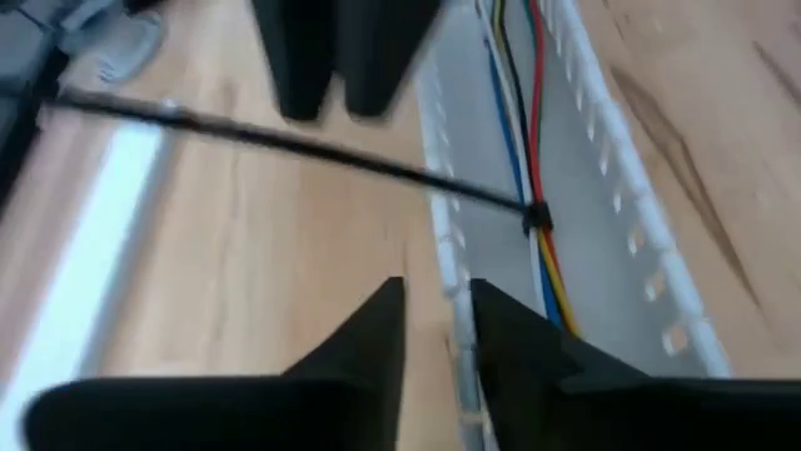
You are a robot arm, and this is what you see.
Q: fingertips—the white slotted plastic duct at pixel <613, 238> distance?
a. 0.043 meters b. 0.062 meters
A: b
